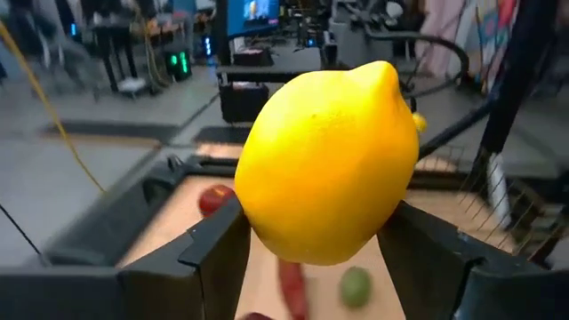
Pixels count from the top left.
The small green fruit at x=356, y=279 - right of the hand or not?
Yes.
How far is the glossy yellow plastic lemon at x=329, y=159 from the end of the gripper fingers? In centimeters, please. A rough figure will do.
The glossy yellow plastic lemon at x=329, y=159 is 4 cm away.
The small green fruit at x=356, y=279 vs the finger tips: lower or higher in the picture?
In the picture, the small green fruit at x=356, y=279 appears lower than the finger tips.
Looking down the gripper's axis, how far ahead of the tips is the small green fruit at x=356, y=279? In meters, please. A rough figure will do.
0.26 m more.
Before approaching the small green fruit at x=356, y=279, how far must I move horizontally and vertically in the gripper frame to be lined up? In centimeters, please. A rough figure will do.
The alignment correction needed for the small green fruit at x=356, y=279 in gripper coordinates is 10 cm right and 26 cm down.
